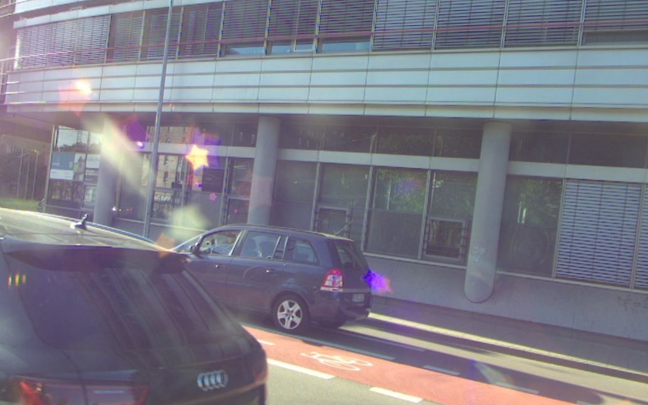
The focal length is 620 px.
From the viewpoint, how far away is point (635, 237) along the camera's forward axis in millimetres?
13873

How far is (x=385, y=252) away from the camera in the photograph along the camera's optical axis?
16.1 metres

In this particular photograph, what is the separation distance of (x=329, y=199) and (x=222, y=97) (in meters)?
3.98

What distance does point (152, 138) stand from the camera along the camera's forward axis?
1988cm

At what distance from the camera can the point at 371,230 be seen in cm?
1643

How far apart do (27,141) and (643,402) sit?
26.9 metres

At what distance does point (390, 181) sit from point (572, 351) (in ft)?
20.5

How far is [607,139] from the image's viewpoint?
564 inches

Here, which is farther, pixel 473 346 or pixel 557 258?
pixel 557 258

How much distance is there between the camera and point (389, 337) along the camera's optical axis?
11.2 metres

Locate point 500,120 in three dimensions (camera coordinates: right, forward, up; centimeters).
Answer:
(385, 1432, 173)

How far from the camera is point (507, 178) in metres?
14.6

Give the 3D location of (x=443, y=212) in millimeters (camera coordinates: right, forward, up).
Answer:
(2918, 15817, -254)

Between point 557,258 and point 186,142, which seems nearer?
point 557,258

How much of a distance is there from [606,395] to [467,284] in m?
5.82

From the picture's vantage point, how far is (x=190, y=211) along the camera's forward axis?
745 inches

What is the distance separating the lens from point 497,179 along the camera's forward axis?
1434 centimetres

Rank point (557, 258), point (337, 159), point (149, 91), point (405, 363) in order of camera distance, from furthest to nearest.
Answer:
point (149, 91) → point (337, 159) → point (557, 258) → point (405, 363)

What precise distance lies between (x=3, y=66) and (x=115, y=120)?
653 centimetres

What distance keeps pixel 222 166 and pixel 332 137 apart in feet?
12.4

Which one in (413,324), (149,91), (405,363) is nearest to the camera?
(405,363)

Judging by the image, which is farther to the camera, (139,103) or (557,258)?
(139,103)

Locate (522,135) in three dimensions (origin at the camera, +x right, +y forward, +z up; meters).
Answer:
(4.53, 15.05, 1.48)
